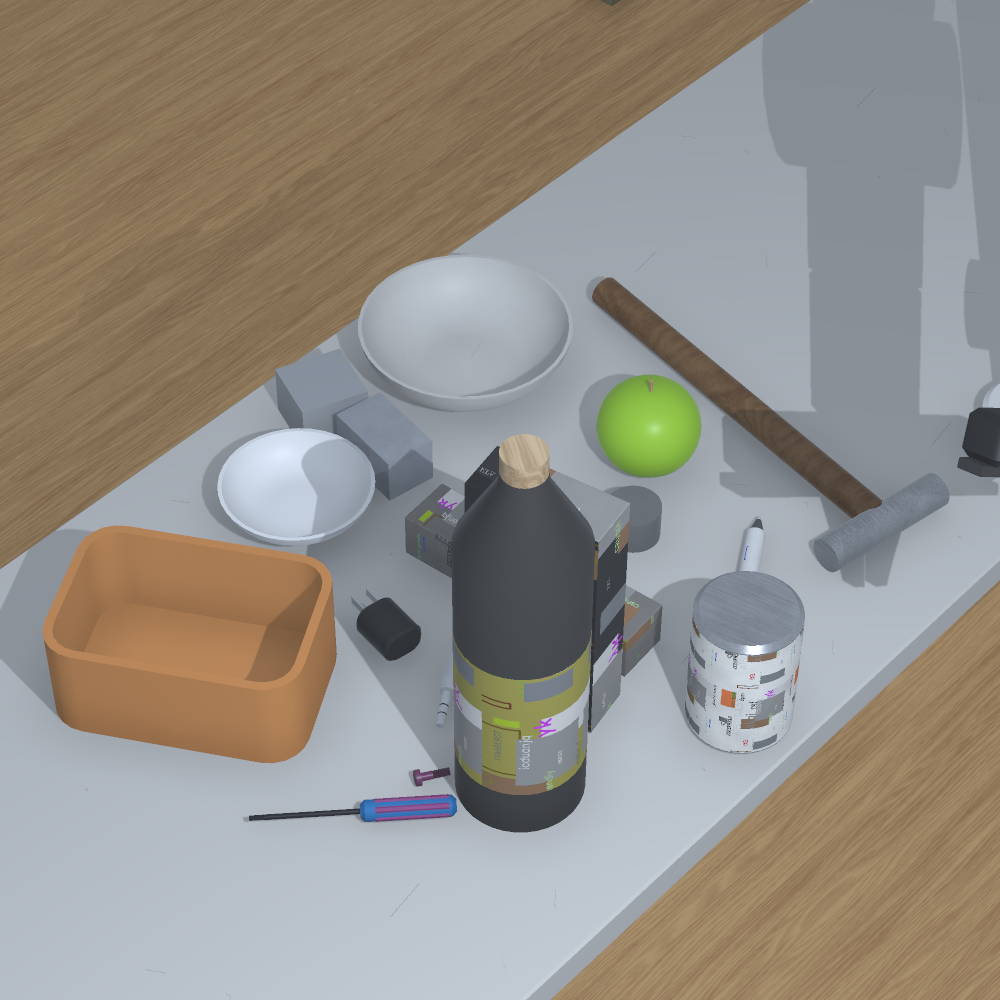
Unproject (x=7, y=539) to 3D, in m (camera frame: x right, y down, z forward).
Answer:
(-0.574, 0.046, 3.185)

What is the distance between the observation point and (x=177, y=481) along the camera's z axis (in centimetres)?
203.1

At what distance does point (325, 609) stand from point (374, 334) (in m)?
0.33

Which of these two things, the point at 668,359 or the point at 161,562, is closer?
the point at 161,562

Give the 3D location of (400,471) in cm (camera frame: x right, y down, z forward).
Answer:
(-7.3, -2.1, 200.5)

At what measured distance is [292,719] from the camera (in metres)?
1.82

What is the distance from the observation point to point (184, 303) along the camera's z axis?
3.47 m

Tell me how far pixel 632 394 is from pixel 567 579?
14.90 inches

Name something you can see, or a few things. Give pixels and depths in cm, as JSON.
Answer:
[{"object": "block", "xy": [388, 444], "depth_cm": 200.5}, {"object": "hammer", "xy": [781, 438], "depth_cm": 203.2}]

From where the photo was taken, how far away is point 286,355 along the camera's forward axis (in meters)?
3.41

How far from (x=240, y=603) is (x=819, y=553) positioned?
417 mm

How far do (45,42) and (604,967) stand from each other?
173.0cm

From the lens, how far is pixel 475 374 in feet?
6.91

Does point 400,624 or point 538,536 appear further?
point 400,624

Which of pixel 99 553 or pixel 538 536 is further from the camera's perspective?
pixel 99 553

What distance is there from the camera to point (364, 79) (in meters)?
3.80

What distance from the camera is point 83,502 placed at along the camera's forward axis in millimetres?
3227

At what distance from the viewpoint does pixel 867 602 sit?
1949 millimetres
